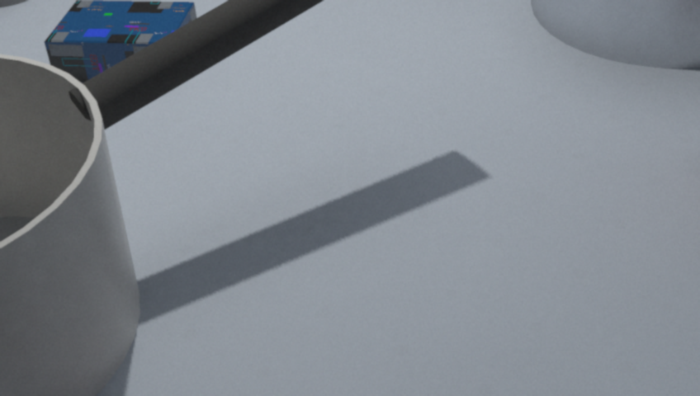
**Question:** dist the box at pixel [111, 33] to the point at [96, 69], in inches? Tell me briefly.
**Answer:** Just about 0.9 in.

**Question:** dist the point at [29, 197] to the point at [638, 54], in inches? Tell me briefly.
**Answer:** Just about 13.7 in.

**Question:** dist the point at [101, 17] to the point at [46, 293], in inches? Tell me briefly.
**Answer:** Just about 11.7 in.

**Question:** dist the point at [44, 103] to the point at [238, 7], in inches? Tell me briefly.
**Answer:** Just about 3.9 in.

**Question:** Does the box at pixel [111, 33] lie farther from the camera than the point at [46, 293]? Return a boolean.
**Answer:** true

**Question:** please estimate depth for the point at [44, 103]
(Unit: inches) Answer in a sentence.
**Answer:** It's roughly 18.7 in from the lens.

**Question:** For the point at [29, 197] and the point at [638, 54], which is farther from the camera? Answer in a sentence.
**Answer:** The point at [638, 54], it's more distant.

**Question:** Distance from camera to the point at [101, 17]: does it exceed 10 in? Return a boolean.
**Answer:** true

